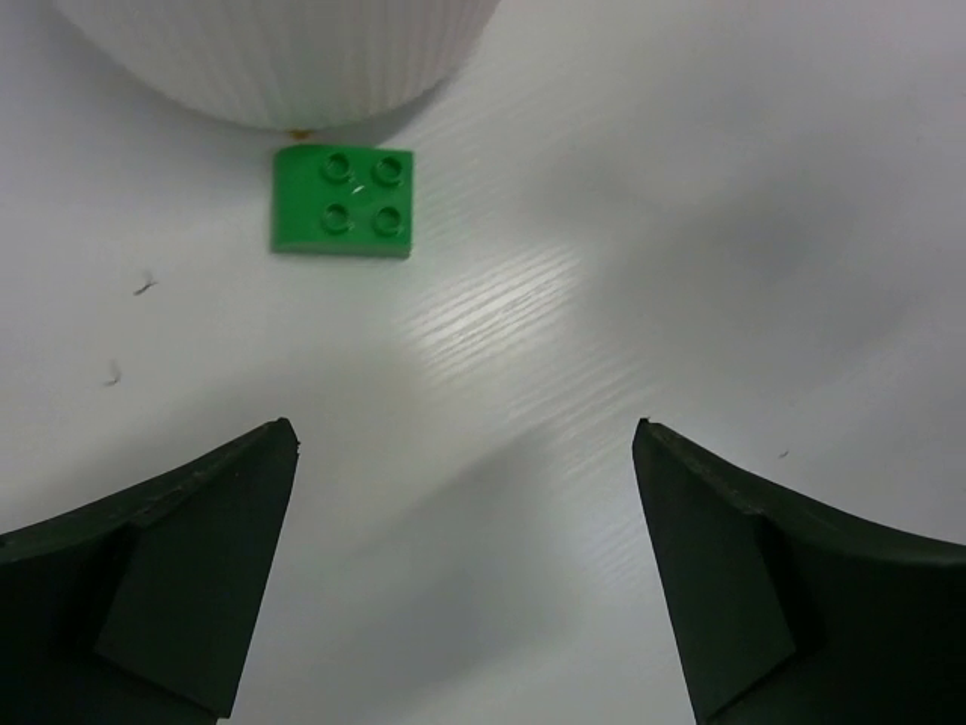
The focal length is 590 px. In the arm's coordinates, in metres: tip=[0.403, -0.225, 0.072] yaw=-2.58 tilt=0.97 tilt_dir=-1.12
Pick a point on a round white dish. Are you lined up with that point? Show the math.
Round white dish: at (287, 61)
Going straight down, the gripper lands at: (442, 431)
Gap right in the image ≈ -0.043 m
Gap up in the image ≈ 0.090 m
Image right, in the arm's axes = (cos(yaw), sin(yaw)) = (cos(-2.58), sin(-2.58)) = (-0.846, -0.533)
Image up, in the arm's axes = (-sin(yaw), cos(yaw)) = (0.533, -0.846)
Move = gap right * image right + gap up * image up = -0.043 * (-0.846, -0.533) + 0.090 * (0.533, -0.846) = (0.084, -0.053) m
New position = tip + move = (0.403, -0.225) + (0.084, -0.053) = (0.487, -0.278) m
Distance to move = sqrt(0.084^2 + (-0.053)^2) = 0.099 m
Lined up (within 0.02 m)? 0.099 >= 0.02, so no
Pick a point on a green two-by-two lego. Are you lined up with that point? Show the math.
Green two-by-two lego: at (344, 201)
Going straight down, the gripper lands at: (442, 431)
Gap right in the image ≈ -0.033 m
Gap up in the image ≈ 0.074 m
Image right, in the arm's axes = (cos(yaw), sin(yaw)) = (cos(-2.58), sin(-2.58)) = (-0.846, -0.533)
Image up, in the arm's axes = (-sin(yaw), cos(yaw)) = (0.533, -0.846)
Move = gap right * image right + gap up * image up = -0.033 * (-0.846, -0.533) + 0.074 * (0.533, -0.846) = (0.067, -0.045) m
New position = tip + move = (0.403, -0.225) + (0.067, -0.045) = (0.470, -0.270) m
Distance to move = sqrt(0.067^2 + (-0.045)^2) = 0.081 m
Lined up (within 0.02 m)? 0.081 >= 0.02, so no
